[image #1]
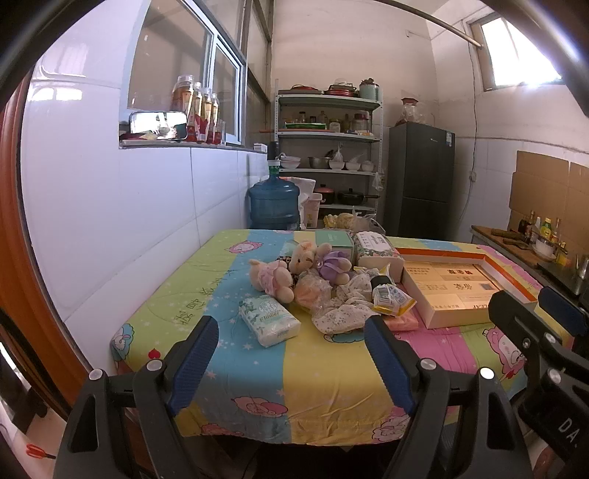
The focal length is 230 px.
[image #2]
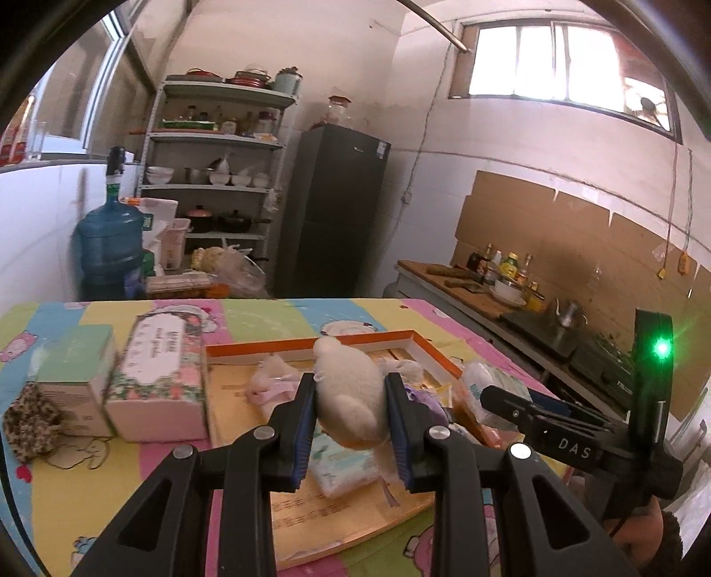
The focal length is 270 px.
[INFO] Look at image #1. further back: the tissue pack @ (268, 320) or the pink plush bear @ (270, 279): The pink plush bear.
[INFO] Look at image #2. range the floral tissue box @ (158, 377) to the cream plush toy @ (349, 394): 16.4 cm.
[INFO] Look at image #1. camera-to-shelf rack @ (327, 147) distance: 207.7 cm.
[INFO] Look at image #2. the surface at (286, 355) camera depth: 31.1 cm.
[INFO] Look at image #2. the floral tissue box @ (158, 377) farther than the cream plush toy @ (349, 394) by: 6.5 cm.
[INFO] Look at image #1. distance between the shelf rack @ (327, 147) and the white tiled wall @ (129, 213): 216.0 cm.
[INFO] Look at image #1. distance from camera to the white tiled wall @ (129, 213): 28.9 cm.
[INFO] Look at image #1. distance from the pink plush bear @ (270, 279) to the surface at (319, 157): 212.5 cm.
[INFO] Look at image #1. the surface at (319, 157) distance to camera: 213.0 cm.
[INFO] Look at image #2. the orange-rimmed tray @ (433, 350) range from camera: 37.2 cm.
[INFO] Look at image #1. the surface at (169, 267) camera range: 42.3 cm.
